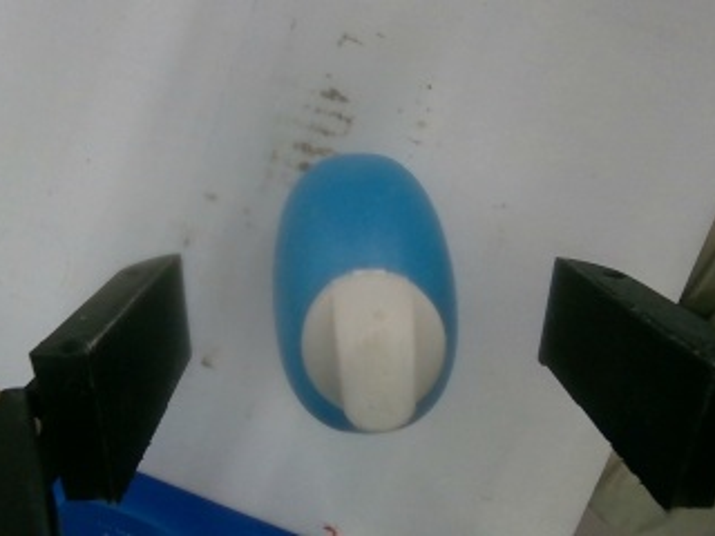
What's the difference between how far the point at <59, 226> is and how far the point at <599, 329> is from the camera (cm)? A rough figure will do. around 19 cm
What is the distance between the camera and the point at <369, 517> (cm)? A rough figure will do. around 31 cm
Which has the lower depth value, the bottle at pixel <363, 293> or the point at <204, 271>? the bottle at pixel <363, 293>
